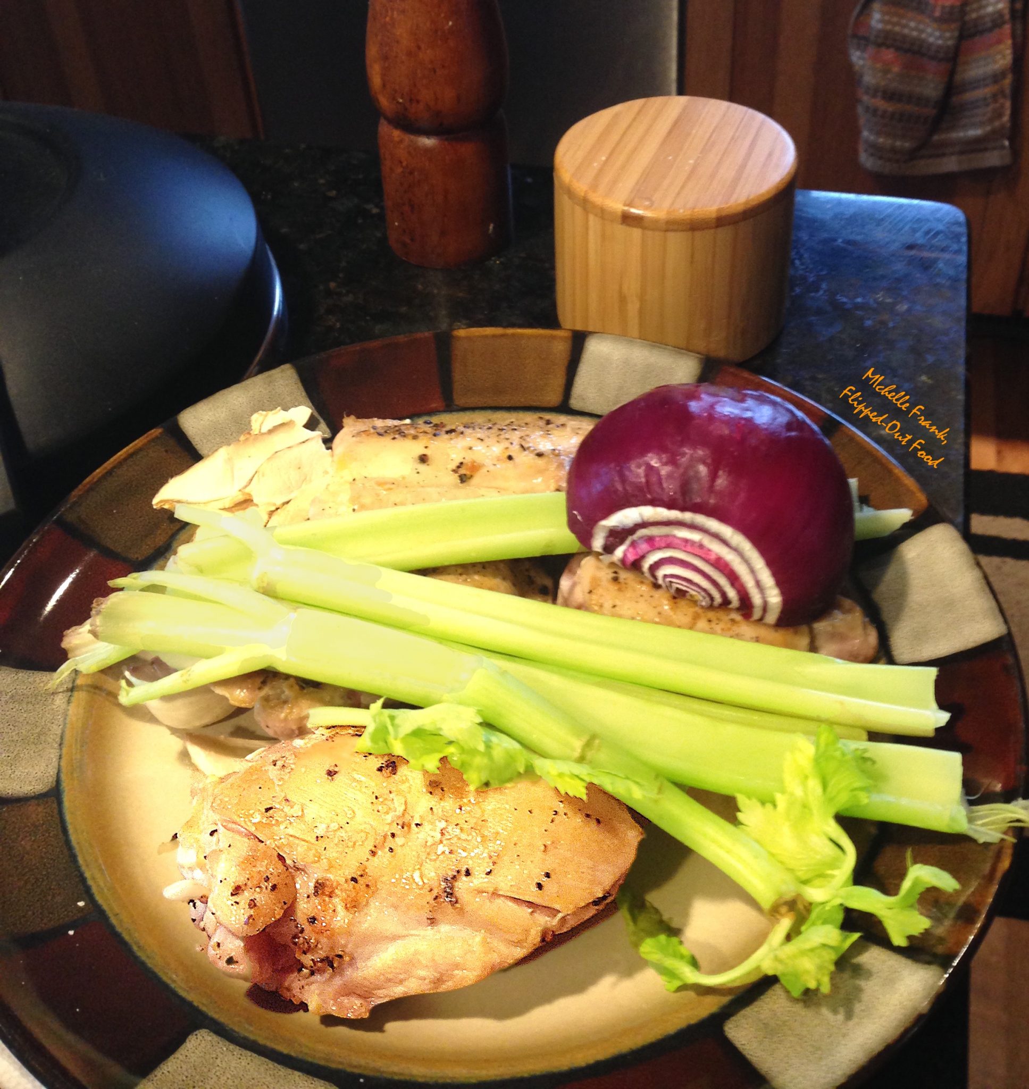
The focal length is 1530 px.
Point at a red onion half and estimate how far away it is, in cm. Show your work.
Location: (718, 500)
Edges: (580, 445), (851, 552)
Size in pixels = √((851 − 580)² + (552 − 445)²) = 291 px
Physical size ≈ 7.8 cm
Distance = focal length × physical size / size in pixels = 1530 × 7.8 / 291 = 41.0 cm
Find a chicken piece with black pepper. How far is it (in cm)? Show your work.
Location: (387, 873)
Edges: (166, 893), (629, 864)
Size in pixels = √((629 − 166)² + (893 − 864)²) = 464 px
Physical size ≈ 12.0 cm
Distance = focal length × physical size / size in pixels = 1530 × 12.0 / 464 = 39.6 cm
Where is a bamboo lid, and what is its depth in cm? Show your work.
Location: (676, 164)
Edges: (554, 164), (796, 161)
Size in pixels = √((796 − 554)² + (164 − 161)²) = 242 px
Physical size ≈ 8.3 cm
Distance = focal length × physical size / size in pixels = 1530 × 8.3 / 242 = 52.5 cm
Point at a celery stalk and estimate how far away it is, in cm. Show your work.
Location: (607, 629)
Edges: (176, 510), (944, 717)
Size in pixels = √((944 − 176)² + (717 − 510)²) = 795 px
Physical size ≈ 22.0 cm
Distance = focal length × physical size / size in pixels = 1530 × 22.0 / 795 = 42.3 cm
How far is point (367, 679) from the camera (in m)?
0.419
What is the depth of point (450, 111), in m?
0.561
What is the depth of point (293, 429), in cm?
48.6
